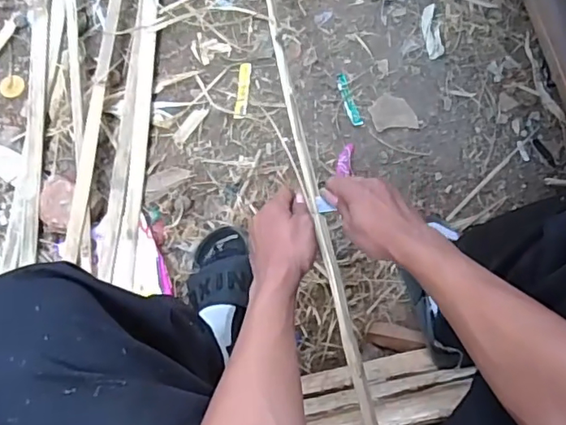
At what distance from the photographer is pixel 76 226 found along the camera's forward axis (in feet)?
2.706

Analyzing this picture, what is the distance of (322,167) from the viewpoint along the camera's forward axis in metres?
0.858

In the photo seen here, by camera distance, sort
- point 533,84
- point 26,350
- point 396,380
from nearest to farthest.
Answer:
point 26,350, point 396,380, point 533,84

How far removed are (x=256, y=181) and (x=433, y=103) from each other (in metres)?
0.313

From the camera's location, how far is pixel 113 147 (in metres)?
0.884

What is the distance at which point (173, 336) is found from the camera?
42.2cm

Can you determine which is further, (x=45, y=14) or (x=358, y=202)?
(x=45, y=14)

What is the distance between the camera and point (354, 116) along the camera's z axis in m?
0.865

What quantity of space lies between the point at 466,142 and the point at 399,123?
0.113 meters

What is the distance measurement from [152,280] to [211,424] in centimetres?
49.1

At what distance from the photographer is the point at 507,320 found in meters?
0.370

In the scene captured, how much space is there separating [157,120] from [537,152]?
1.998 feet

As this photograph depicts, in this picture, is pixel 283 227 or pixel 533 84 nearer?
pixel 283 227

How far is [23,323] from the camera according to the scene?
343mm

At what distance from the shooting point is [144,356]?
15.07 inches

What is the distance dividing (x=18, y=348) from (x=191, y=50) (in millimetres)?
642

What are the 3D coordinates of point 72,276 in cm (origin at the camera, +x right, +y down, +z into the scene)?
(-13.8, 4.2, 37.8)

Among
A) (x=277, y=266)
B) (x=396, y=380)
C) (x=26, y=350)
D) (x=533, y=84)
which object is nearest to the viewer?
(x=26, y=350)

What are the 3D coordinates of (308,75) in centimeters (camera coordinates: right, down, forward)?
(4.3, -22.4, 87.2)

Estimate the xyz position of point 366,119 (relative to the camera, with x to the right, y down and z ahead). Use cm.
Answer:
(13.6, -15.1, 86.2)

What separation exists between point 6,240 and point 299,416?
633 millimetres

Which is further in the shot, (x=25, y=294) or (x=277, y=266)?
(x=277, y=266)

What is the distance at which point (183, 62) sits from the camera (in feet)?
2.889
